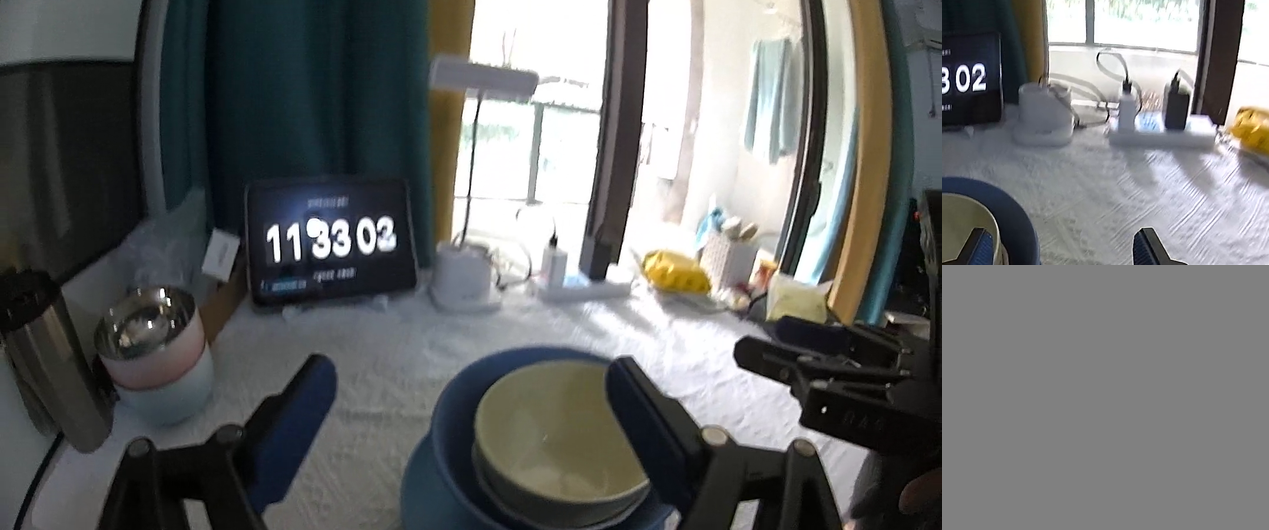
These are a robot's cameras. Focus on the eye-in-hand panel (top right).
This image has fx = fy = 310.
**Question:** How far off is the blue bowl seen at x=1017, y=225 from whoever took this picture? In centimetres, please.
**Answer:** About 20.2 cm.

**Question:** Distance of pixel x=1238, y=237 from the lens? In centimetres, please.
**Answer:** About 33.5 cm.

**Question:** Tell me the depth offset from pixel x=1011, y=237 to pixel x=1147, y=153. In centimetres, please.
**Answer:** About 29.3 cm.

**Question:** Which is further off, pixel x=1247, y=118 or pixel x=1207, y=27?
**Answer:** Pixel x=1207, y=27.

